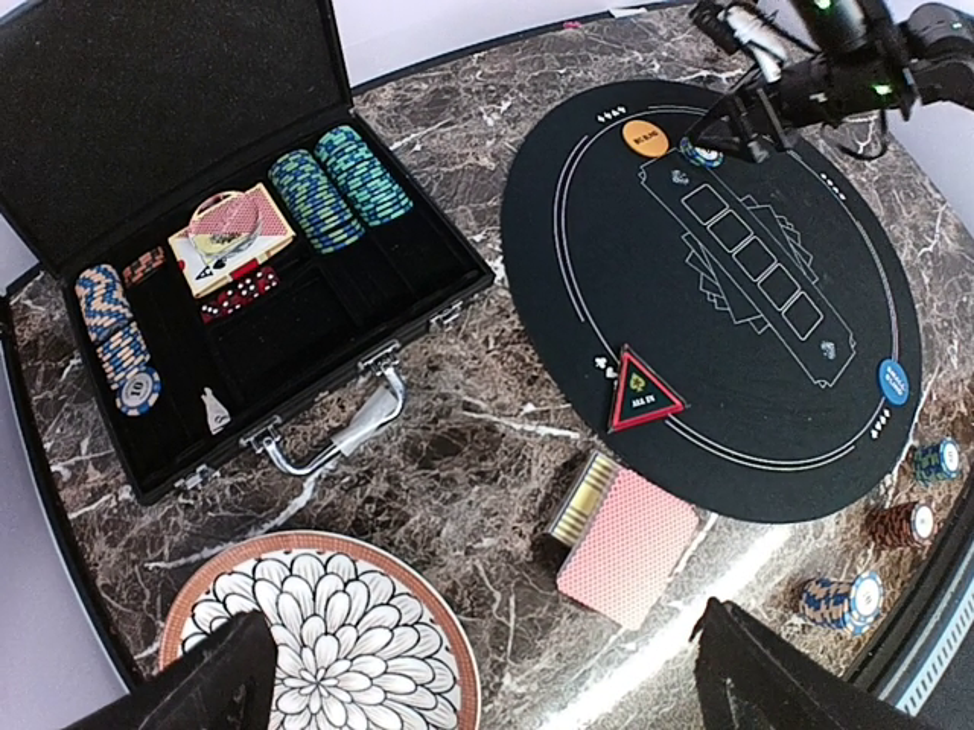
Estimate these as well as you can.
If the gripper moves right in the camera's view, relative to the red-backed card deck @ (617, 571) is it heading away from it or toward it? Toward it.
To slide the black case @ (143, 107) to the horizontal centre of the photo, which way should it move, left or right? Right.
